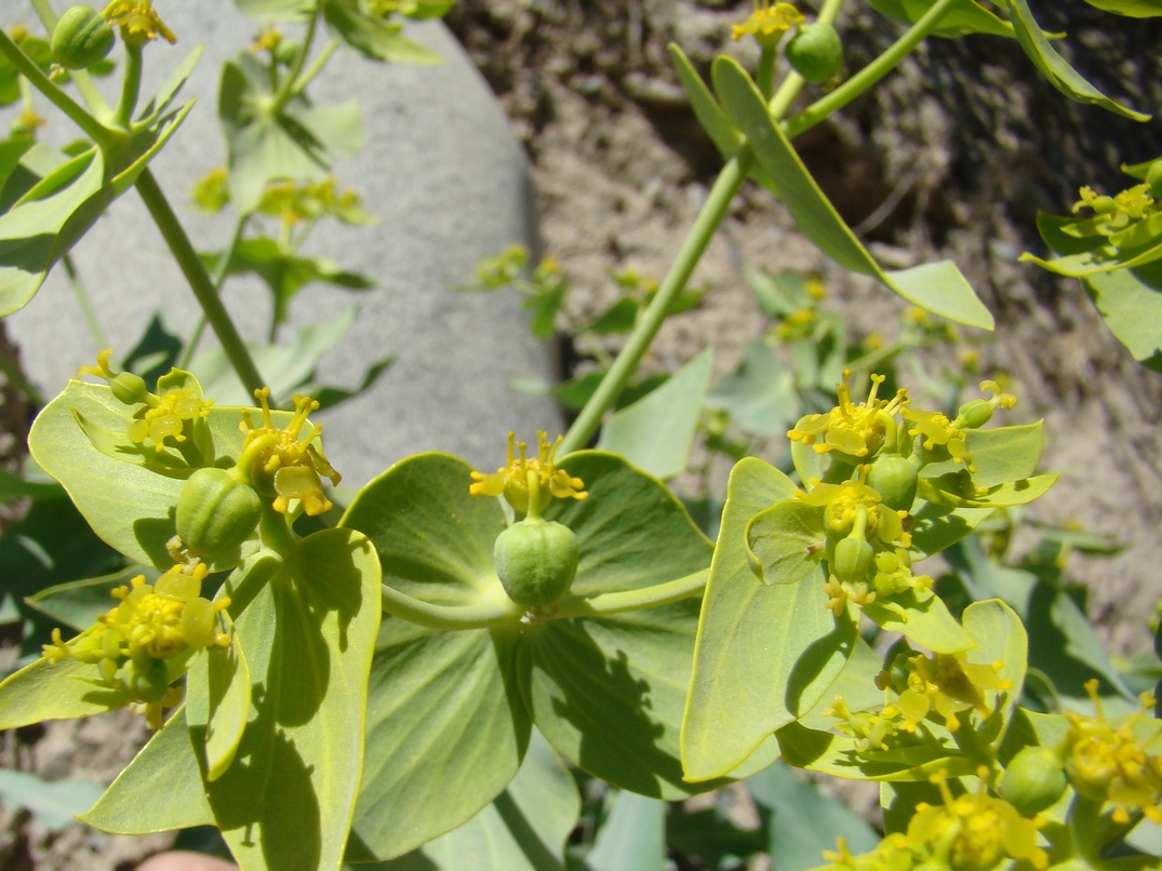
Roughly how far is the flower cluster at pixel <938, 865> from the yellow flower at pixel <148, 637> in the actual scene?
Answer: about 0.064 meters
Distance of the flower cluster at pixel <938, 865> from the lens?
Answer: about 0.094 meters
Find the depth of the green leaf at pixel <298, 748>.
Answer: about 0.104 meters
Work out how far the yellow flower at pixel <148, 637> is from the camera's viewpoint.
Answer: about 0.098 meters
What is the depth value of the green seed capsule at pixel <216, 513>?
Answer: about 0.099 meters
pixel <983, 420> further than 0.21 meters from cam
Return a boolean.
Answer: false
